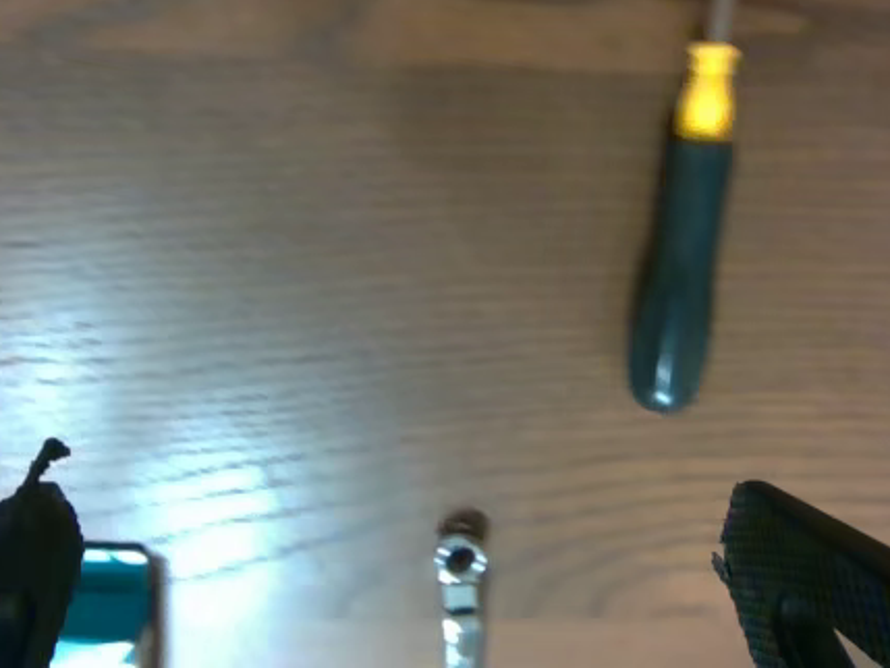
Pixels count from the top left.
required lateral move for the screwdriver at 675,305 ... right
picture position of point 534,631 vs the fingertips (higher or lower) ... lower
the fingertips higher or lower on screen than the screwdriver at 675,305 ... lower
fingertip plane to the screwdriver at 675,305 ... 9 cm
